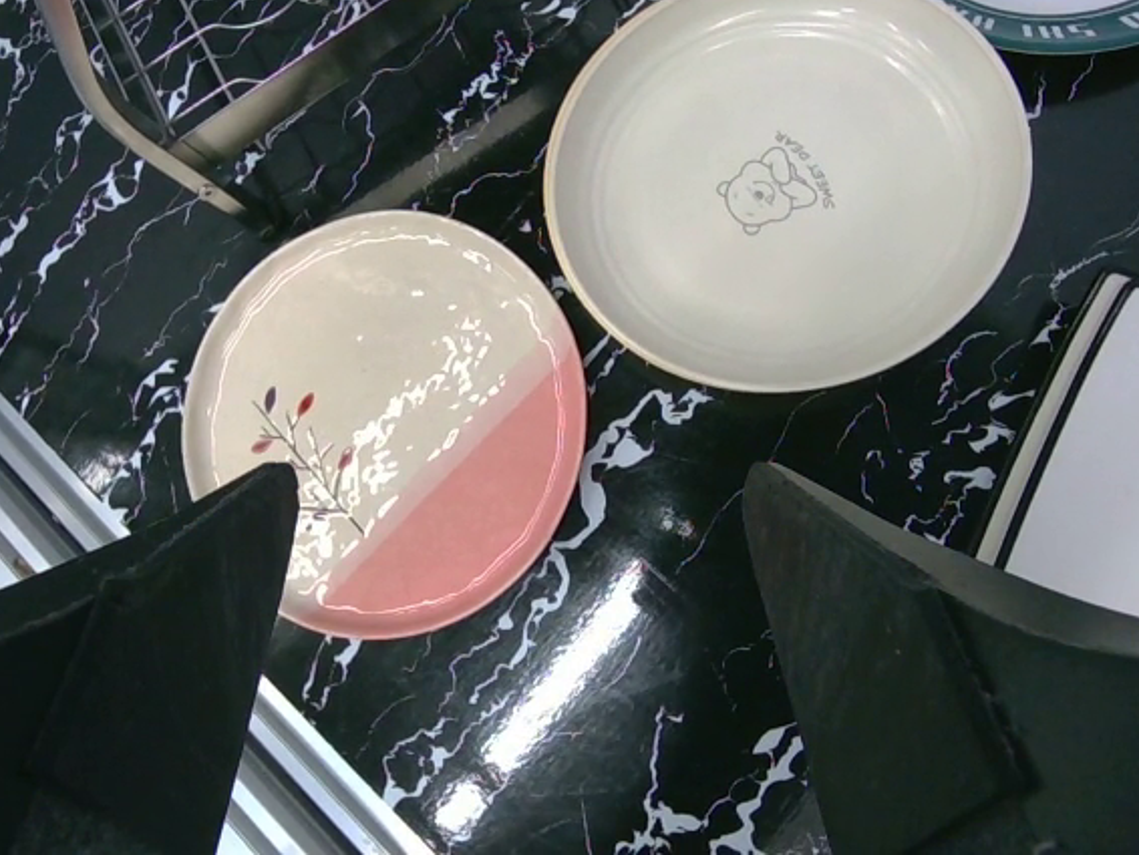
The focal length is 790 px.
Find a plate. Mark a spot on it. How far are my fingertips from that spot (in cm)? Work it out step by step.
Where the fingertips would meet: at (517, 483), depth: about 14.9 cm
Plate: at (391, 357), depth: about 39.4 cm
Ahead = object depth - fingertip depth = 39.4 - 14.9 = 24.5 cm
Right of the fingertips: about -6.6 cm
Down from the fingertips: about -3.1 cm
Total distance = sqrt(ahead^2 + right^2 + down^2) = sqrt(24.5^2 + (-6.6)^2 + (-3.1)^2) = 25.6 cm
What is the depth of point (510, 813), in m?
0.354
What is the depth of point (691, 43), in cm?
37.2
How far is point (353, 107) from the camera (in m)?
0.431
